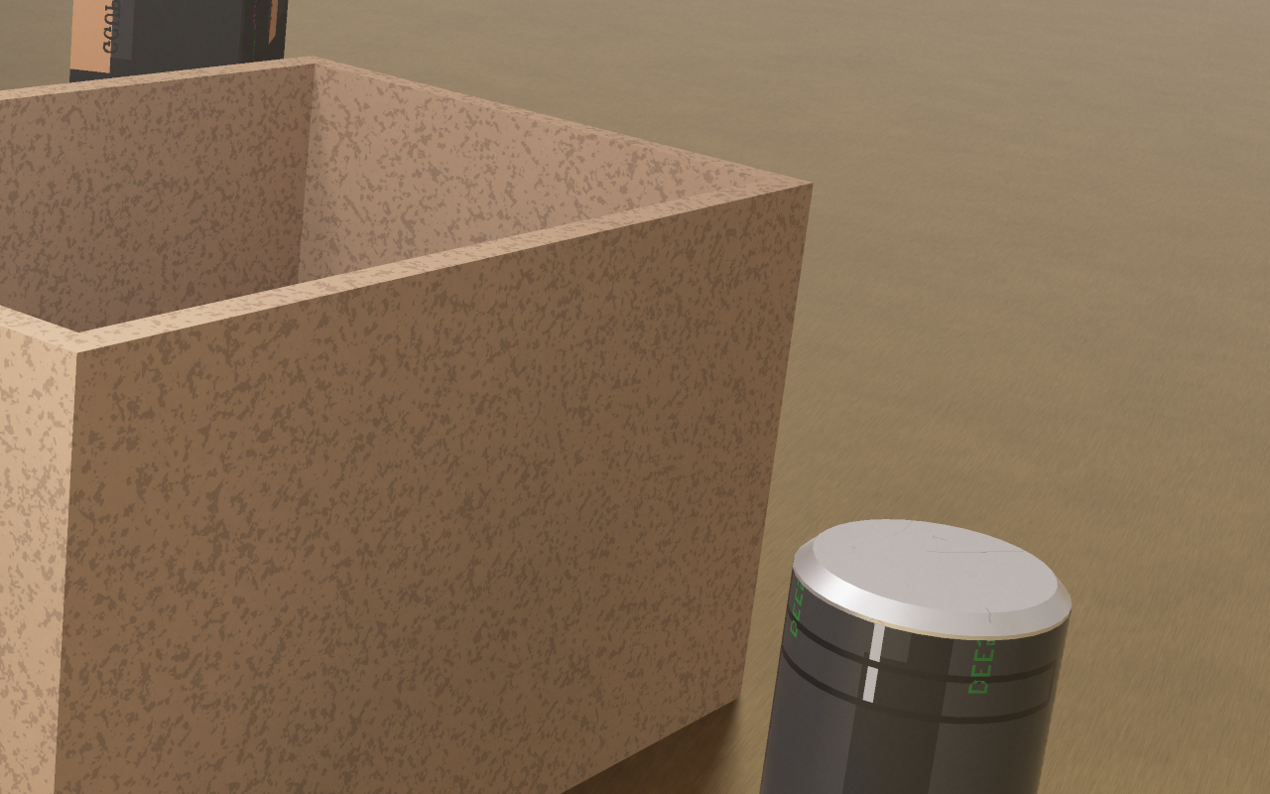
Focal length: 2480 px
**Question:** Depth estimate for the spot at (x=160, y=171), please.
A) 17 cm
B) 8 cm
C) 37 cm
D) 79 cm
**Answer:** D

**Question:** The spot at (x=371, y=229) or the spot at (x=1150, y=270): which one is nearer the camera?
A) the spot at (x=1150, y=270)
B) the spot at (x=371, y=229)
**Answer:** B

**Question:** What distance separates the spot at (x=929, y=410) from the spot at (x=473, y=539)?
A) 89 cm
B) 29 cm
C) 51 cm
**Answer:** C

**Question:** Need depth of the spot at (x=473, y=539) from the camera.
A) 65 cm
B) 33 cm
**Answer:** A

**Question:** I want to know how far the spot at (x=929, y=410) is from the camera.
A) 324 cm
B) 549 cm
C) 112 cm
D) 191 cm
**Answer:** C

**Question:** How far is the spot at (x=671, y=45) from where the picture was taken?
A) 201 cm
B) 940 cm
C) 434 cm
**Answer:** A

